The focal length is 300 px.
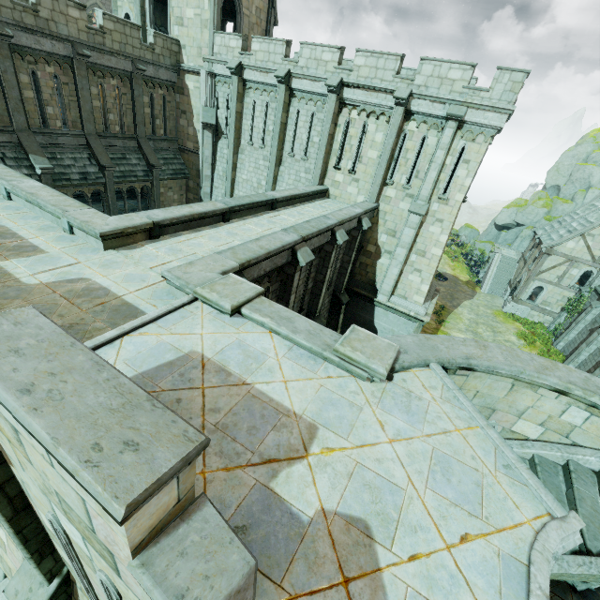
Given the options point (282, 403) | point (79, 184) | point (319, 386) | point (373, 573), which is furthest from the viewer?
point (79, 184)

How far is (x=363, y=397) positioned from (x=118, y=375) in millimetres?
3533

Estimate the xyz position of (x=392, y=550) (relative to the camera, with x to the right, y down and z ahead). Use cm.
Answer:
(95, 259, 309)

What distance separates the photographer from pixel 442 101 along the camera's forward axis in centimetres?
1380

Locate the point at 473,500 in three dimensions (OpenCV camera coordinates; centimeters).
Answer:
(215, 248, 371)

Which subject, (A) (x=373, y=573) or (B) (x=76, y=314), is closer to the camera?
(A) (x=373, y=573)

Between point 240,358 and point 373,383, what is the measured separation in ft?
7.50

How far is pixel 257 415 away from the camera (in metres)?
4.14

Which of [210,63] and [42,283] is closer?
[42,283]

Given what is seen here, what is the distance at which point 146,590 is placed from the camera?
2.03 meters

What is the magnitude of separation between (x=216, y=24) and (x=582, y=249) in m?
34.4

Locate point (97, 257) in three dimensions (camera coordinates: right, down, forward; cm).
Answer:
(-506, -107, 751)

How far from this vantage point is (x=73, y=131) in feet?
54.0

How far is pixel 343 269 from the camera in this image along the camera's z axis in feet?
54.0

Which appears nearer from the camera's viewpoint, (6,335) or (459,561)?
(6,335)

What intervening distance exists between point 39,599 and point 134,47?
23713mm

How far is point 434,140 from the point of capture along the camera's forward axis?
14766 mm

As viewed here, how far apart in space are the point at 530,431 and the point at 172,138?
25.3 m

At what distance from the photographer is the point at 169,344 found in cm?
496

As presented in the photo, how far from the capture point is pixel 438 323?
2764 cm

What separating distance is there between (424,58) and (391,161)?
437cm

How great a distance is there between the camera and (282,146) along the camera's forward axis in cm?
1873

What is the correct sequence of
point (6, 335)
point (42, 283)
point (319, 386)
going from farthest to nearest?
point (42, 283)
point (319, 386)
point (6, 335)
